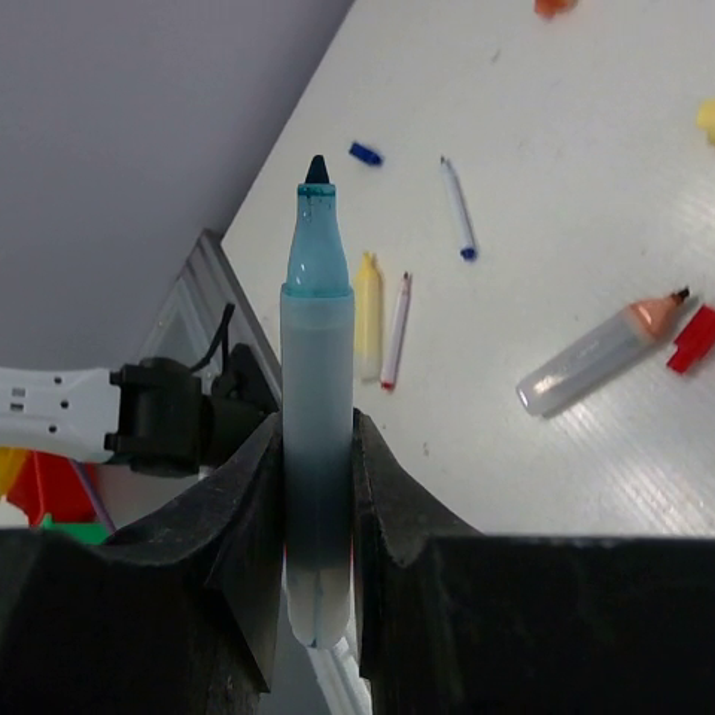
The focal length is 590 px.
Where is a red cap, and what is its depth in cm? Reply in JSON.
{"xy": [697, 337], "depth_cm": 27.3}
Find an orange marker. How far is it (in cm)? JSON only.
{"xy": [598, 358], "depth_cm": 31.4}
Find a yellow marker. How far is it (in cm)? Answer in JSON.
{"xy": [370, 315], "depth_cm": 45.6}
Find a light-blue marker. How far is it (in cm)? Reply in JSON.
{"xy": [316, 373], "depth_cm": 11.1}
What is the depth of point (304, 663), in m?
0.450
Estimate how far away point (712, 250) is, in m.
0.285
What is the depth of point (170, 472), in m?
0.460
